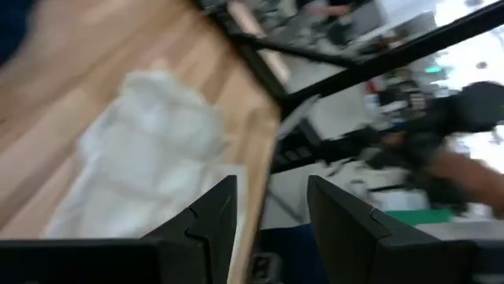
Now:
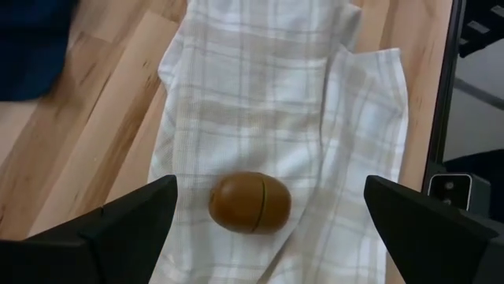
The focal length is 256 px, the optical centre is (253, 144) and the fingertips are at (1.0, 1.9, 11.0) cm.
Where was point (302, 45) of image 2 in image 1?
[193, 150]
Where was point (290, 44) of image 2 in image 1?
[187, 148]
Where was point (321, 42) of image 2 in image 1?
[204, 151]
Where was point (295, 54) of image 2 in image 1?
[188, 155]
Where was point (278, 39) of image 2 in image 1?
[179, 143]
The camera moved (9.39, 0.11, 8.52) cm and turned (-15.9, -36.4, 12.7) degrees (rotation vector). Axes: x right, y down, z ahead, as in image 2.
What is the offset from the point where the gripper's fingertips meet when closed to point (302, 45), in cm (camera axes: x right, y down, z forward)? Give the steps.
Same point in image 1: (193, 150)
Lens distortion: small
With the camera's turn undone = (193, 150) rotated by (15.9, 36.4, -12.7) degrees = (357, 68)
Disparity in x = 357 - 302 = 55 px
Pixels from centre = 357 - 253 = 104 px
Depth = (focal length × move right - pixels from centre × move ahead) / disparity = (256 × 9.39 - 104 × 8.52) / 55 = (2403.84 - 886.08) / 55 = 1517.76 / 55 = 27.6 cm
Right of the camera = (x - centre x) × depth / focal length = (302 - 253) × 27.6 / 256 = 5.3 cm
Down from the camera = (y - centre y) × depth / focal length = (45 - 144) × 27.6 / 256 = -10.7 cm
From the fingertips = (right, down, depth) - fingertips = (5.3, -10.7, 27.6) - (1.0, 1.9, 11.0) = (4.3, -12.6, 16.6) cm
Between the fingers? no
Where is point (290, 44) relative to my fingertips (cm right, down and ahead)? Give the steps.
Same point in image 1: (187, 148)
Lens distortion: small
With the camera's turn undone = (187, 148) rotated by (15.9, 36.4, -12.7) degrees = (350, 68)
Disparity in x = 350 - 290 = 60 px
Pixels from centre = 350 - 253 = 97 px
Depth = (focal length × move right - pixels from centre × move ahead) / disparity = (256 × 9.39 - 97 × 8.52) / 60 = (2403.84 - 826.44) / 60 = 1577.4 / 60 = 26.3 cm
Right of the camera = (x - centre x) × depth / focal length = (290 - 253) × 26.3 / 256 = 3.8 cm
Down from the camera = (y - centre y) × depth / focal length = (44 - 144) × 26.3 / 256 = -10.3 cm
From the fingertips = (right, down, depth) - fingertips = (3.8, -10.3, 26.3) - (1.0, 1.9, 11.0) = (2.8, -12.2, 15.3) cm
Between the fingers? no
